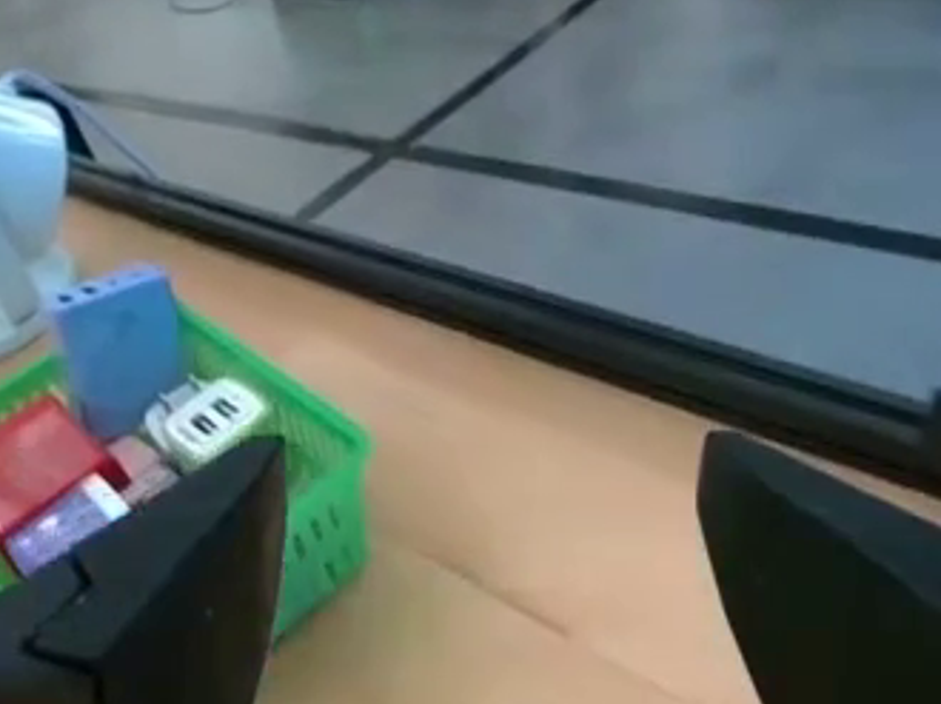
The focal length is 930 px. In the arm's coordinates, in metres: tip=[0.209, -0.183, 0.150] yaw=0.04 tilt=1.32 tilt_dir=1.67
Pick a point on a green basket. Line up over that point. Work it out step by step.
Green basket: pixel (323, 451)
Going straight down, the gripper lands: below the picture
Offset right in the picture ~ -0.071 m
Offset up in the picture ~ 0.136 m
Picture right, in the arm's axes = (cos(yaw), sin(yaw)) = (cos(0.04), sin(0.04)) = (0.999, 0.040)
Picture up, in the arm's axes = (-sin(yaw), cos(yaw)) = (-0.040, 0.999)
Move = offset right * picture right + offset up * picture up = -0.071 * (0.999, 0.040) + 0.136 * (-0.040, 0.999) = (-0.076, 0.133) m
Goal = tip + move = (0.209, -0.183) + (-0.076, 0.133) = (0.133, -0.050) m
Length of the move = sqrt((-0.076)**2 + 0.133**2) = 0.153 m
Lined up to begin with (within 0.02 m)? 0.153 >= 0.02, so no
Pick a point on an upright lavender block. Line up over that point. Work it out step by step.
Upright lavender block: pixel (115, 343)
Going straight down, the gripper lands: below the picture
Offset right in the picture ~ -0.150 m
Offset up in the picture ~ 0.196 m
Picture right, in the arm's axes = (cos(yaw), sin(yaw)) = (cos(0.04), sin(0.04)) = (0.999, 0.040)
Picture up, in the arm's axes = (-sin(yaw), cos(yaw)) = (-0.040, 0.999)
Move = offset right * picture right + offset up * picture up = -0.150 * (0.999, 0.040) + 0.196 * (-0.040, 0.999) = (-0.158, 0.190) m
Goal = tip + move = (0.209, -0.183) + (-0.158, 0.190) = (0.051, 0.007) m
Length of the move = sqrt((-0.158)**2 + 0.190**2) = 0.247 m
Lined up to begin with (within 0.02 m)? 0.247 >= 0.02, so no
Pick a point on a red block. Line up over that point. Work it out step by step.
Red block: pixel (27, 466)
Going straight down, the gripper lands: below the picture
Offset right in the picture ~ -0.171 m
Offset up in the picture ~ 0.145 m
Picture right, in the arm's axes = (cos(yaw), sin(yaw)) = (cos(0.04), sin(0.04)) = (0.999, 0.040)
Picture up, in the arm's axes = (-sin(yaw), cos(yaw)) = (-0.040, 0.999)
Move = offset right * picture right + offset up * picture up = -0.171 * (0.999, 0.040) + 0.145 * (-0.040, 0.999) = (-0.177, 0.138) m
Goal = tip + move = (0.209, -0.183) + (-0.177, 0.138) = (0.032, -0.045) m
Length of the move = sqrt((-0.177)**2 + 0.138**2) = 0.224 m
Lined up to begin with (within 0.02 m)? 0.224 >= 0.02, so no
